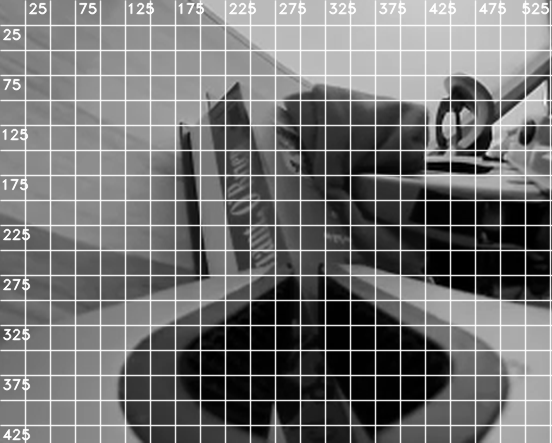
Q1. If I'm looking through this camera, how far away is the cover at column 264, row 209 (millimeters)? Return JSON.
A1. {"value_mm": 135}

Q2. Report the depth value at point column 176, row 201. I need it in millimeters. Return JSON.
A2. {"value_mm": 179}

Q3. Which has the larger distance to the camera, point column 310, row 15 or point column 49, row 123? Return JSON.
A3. {"value": "point column 310, row 15"}

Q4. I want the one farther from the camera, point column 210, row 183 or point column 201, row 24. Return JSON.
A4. {"value": "point column 201, row 24"}

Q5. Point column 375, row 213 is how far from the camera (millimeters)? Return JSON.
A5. {"value_mm": 164}

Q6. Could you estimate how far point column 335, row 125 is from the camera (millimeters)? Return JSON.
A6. {"value_mm": 160}

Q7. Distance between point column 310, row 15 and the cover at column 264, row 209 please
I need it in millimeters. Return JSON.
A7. {"value_mm": 902}

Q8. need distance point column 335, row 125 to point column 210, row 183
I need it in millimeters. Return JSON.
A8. {"value_mm": 78}

